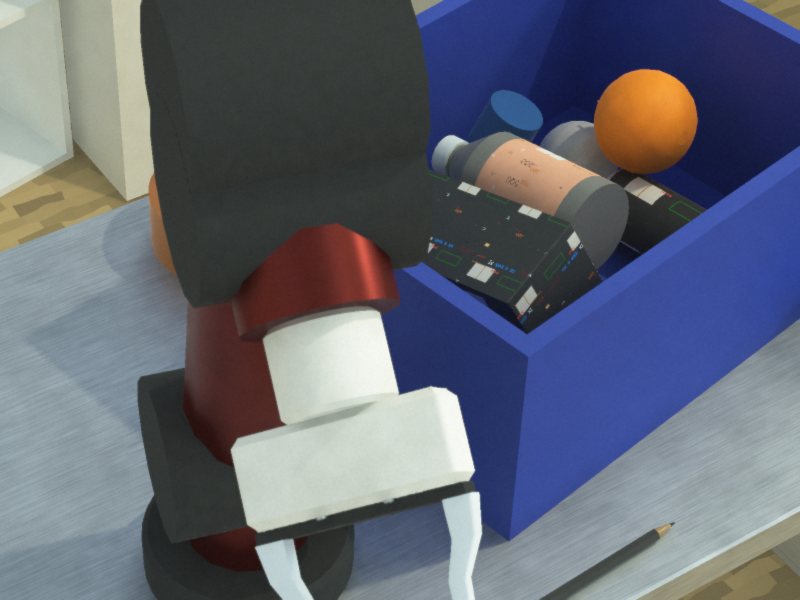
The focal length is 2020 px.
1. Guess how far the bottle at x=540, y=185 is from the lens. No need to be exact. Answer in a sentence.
The z-distance from the camera to the bottle at x=540, y=185 is 139 cm.
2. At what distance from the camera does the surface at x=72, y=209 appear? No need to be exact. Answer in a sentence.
Looking through the camera, the surface at x=72, y=209 is about 296 cm away.
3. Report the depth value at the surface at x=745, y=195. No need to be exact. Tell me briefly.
The surface at x=745, y=195 sits 134 cm from the camera.
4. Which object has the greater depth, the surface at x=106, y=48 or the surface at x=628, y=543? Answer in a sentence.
Given the surface at x=106, y=48 and the surface at x=628, y=543, the farther one from the lens is the surface at x=106, y=48.
